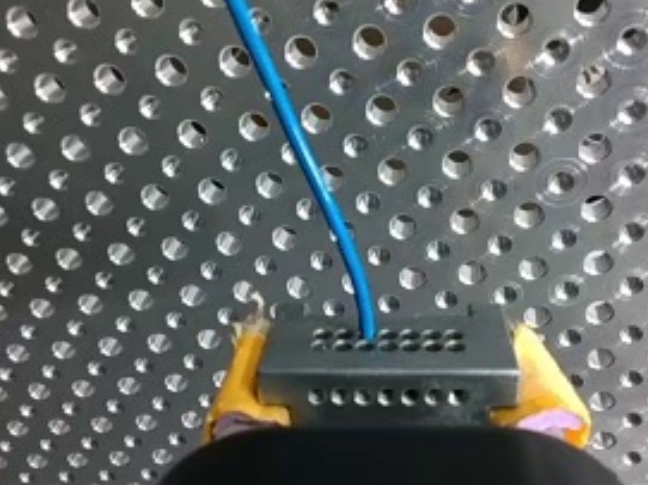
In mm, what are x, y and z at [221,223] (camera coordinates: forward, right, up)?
(244, -34, 6)

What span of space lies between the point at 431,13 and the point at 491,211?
64mm

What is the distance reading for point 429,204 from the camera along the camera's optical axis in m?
0.228

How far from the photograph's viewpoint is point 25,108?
0.770 ft

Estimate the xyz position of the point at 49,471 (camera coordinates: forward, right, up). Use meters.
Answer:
(0.331, -0.122, -0.103)

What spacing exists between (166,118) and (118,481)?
0.180 m

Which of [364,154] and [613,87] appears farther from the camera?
[364,154]

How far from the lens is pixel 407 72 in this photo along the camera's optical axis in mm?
209

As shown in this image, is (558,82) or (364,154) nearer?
(558,82)

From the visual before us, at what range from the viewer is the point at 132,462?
318mm

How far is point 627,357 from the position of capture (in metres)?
0.244

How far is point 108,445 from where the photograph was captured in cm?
31.5

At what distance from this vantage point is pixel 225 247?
25.1 cm

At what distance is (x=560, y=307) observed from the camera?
238 mm

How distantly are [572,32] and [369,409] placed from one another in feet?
0.425

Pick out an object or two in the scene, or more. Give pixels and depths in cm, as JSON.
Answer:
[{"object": "connector", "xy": [388, 361], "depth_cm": 11.1}]

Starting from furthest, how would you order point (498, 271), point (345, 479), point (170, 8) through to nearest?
point (498, 271) → point (170, 8) → point (345, 479)

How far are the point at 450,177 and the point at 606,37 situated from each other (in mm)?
59
